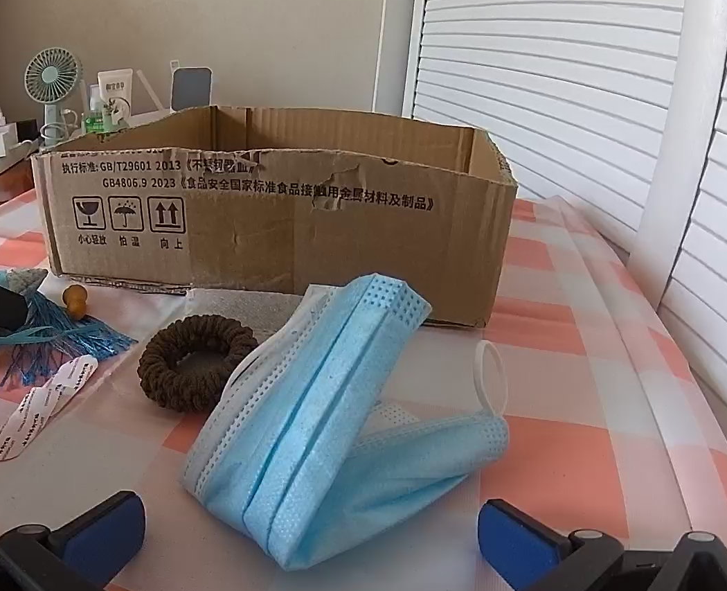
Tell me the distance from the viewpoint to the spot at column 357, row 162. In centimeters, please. In this image, the depth of the spot at column 357, row 162 is roughly 22.4 centimeters.
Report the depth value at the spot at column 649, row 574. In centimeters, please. From where the picture was taken, the spot at column 649, row 574 is about 7.3 centimeters away.
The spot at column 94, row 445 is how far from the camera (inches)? From where the picture was taken, the spot at column 94, row 445 is about 6.4 inches away.
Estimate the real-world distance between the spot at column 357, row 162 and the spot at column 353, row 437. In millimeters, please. The real-world distance between the spot at column 357, row 162 and the spot at column 353, row 437 is approximately 136 millimeters.
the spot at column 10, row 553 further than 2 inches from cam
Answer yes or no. Yes
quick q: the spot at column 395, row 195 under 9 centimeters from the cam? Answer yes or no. No
